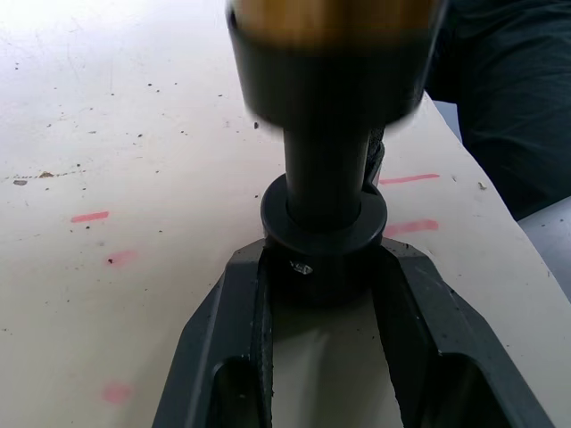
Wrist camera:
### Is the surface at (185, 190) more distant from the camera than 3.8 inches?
Yes.

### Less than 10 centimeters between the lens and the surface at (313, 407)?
Yes.

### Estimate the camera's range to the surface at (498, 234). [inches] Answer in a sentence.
The range from the camera to the surface at (498, 234) is 4.8 inches.

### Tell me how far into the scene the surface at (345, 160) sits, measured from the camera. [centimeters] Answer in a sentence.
The range from the camera to the surface at (345, 160) is 6.5 centimeters.

